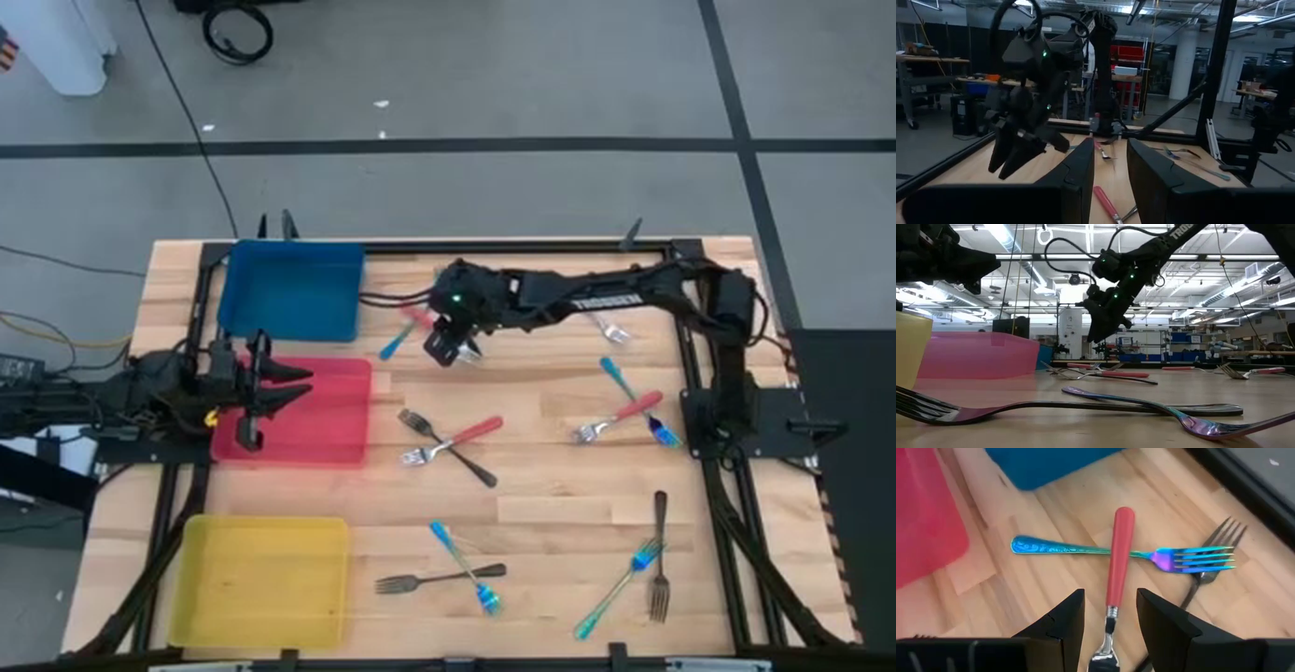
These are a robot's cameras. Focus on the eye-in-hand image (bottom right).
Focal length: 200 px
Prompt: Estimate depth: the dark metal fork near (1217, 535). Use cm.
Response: about 19.9 centimetres

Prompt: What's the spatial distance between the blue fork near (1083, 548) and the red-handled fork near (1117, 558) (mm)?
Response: about 36 millimetres

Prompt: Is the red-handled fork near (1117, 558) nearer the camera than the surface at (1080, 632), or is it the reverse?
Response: the surface at (1080, 632)

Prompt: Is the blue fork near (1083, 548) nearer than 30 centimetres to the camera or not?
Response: yes

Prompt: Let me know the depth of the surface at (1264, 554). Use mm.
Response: about 194 millimetres

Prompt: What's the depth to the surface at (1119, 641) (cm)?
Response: about 17.2 centimetres

